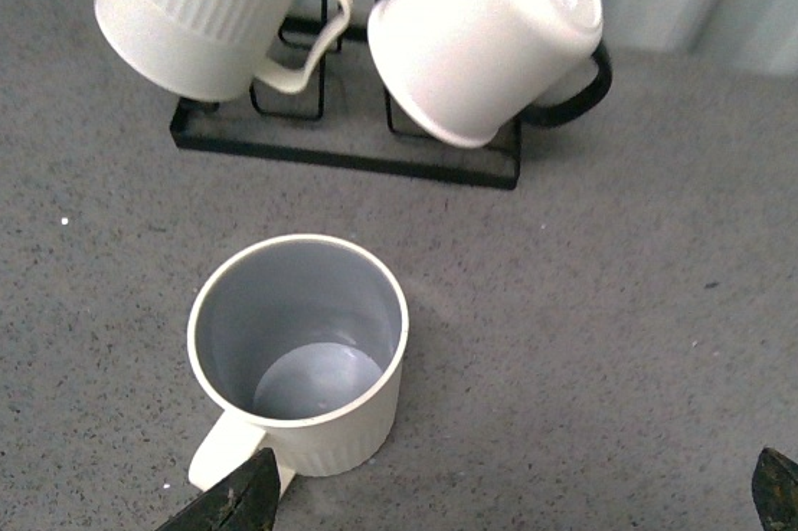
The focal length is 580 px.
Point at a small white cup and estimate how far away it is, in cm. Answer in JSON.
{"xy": [465, 53], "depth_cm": 26.7}
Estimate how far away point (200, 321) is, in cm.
21.4
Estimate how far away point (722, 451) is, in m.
0.315
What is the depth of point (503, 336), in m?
0.332
